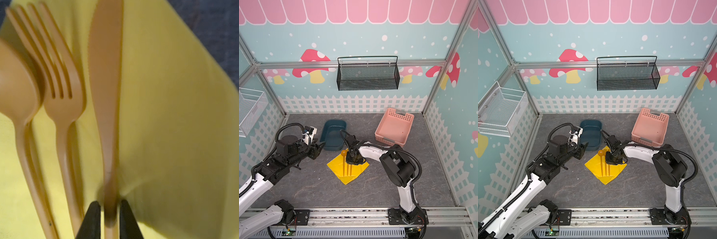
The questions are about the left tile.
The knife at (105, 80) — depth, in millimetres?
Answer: 71 mm
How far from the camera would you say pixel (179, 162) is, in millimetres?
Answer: 77 mm
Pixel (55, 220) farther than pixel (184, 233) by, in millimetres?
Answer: 25 mm
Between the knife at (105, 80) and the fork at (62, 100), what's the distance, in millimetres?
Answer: 25 mm
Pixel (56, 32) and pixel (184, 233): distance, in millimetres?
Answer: 112 mm
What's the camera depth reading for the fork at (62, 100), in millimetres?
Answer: 80 mm
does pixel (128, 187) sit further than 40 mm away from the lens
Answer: yes
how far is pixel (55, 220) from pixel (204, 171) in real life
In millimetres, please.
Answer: 101 mm
